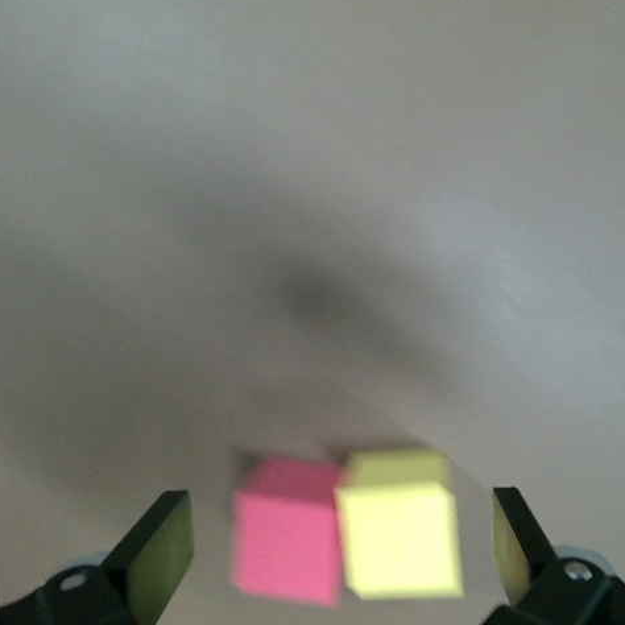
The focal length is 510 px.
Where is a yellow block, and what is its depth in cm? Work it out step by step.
Location: (397, 516)
Edge pixels: (341, 529), (456, 520)
Size in pixels = sqrt((456 - 341)^2 + (529 - 520)^2) = 115 px
Real size: about 6.6 cm
Distance from the camera = focal length * real size / size in pixels = 510 * 6.6 / 115 = 29.3 cm
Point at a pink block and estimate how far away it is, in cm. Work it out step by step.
Location: (286, 545)
Edge pixels: (285, 598), (291, 460)
Size in pixels = sqrt((291 - 285)^2 + (598 - 460)^2) = 138 px
Real size: about 8.4 cm
Distance from the camera = focal length * real size / size in pixels = 510 * 8.4 / 138 = 31.0 cm
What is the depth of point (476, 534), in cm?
34.9
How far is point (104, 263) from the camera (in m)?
0.363
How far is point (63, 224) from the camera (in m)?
0.364
